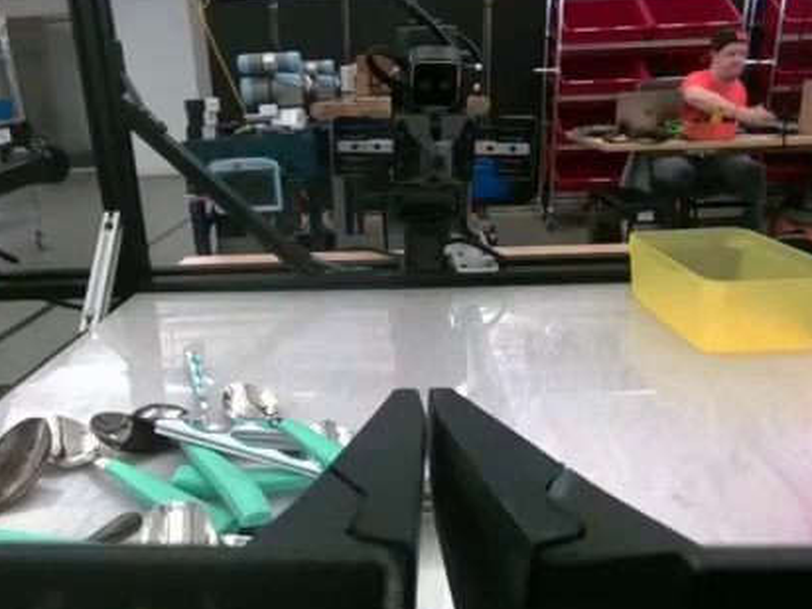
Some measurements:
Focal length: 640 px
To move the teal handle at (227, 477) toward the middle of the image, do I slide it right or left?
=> Right.
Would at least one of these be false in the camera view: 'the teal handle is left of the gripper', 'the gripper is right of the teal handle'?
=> No.
